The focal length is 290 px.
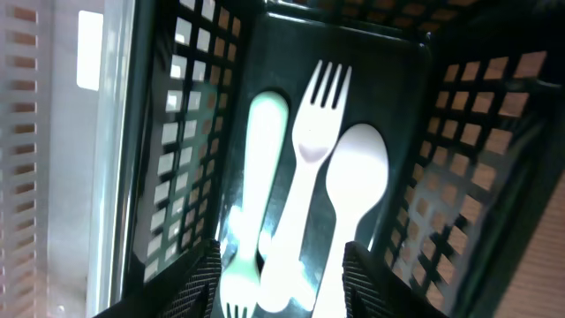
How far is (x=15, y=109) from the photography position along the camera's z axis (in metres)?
0.164

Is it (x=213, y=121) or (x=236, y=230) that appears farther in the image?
(x=236, y=230)

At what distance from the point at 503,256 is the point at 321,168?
0.311 ft

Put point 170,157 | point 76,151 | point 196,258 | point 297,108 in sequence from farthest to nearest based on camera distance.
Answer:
point 76,151 > point 297,108 > point 170,157 > point 196,258

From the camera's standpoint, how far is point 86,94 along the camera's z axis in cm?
18.3

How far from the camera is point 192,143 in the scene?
0.415ft

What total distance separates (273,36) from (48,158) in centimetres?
16.8

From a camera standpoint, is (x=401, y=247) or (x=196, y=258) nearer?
(x=196, y=258)

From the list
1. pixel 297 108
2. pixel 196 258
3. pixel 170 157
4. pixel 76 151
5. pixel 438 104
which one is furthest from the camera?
pixel 76 151

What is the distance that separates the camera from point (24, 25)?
156 mm

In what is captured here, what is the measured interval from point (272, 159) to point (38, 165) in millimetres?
153

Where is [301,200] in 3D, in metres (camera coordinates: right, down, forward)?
(0.013, 0.025, 0.168)

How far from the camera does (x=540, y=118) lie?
3.20 inches

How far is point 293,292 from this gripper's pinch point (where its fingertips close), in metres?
0.107

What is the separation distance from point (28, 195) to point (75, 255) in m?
0.056

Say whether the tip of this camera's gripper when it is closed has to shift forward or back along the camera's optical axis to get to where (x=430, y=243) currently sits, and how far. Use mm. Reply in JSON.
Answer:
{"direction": "forward", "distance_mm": 26}

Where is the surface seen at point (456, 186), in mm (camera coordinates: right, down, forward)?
(69, 11, 112)

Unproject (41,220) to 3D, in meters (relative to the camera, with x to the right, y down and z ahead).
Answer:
(-0.164, 0.043, 0.195)

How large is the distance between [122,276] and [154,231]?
0.019 meters

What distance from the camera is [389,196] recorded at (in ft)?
0.539

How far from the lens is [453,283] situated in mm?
102

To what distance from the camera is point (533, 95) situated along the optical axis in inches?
3.33

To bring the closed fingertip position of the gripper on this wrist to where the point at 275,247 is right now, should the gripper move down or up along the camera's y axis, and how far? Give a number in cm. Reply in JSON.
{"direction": "down", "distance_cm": 2.1}

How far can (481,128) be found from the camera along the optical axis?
0.104 metres

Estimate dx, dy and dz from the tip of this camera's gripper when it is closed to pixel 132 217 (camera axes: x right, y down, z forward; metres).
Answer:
(-0.049, -0.015, 0.001)

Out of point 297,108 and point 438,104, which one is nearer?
point 438,104

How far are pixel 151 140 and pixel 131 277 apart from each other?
52 millimetres
